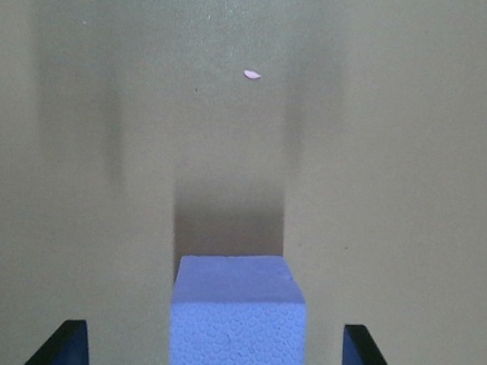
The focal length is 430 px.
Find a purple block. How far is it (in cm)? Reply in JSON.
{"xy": [238, 310], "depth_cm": 18.7}
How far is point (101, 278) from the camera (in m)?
0.24
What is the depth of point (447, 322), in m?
0.26
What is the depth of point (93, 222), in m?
0.24
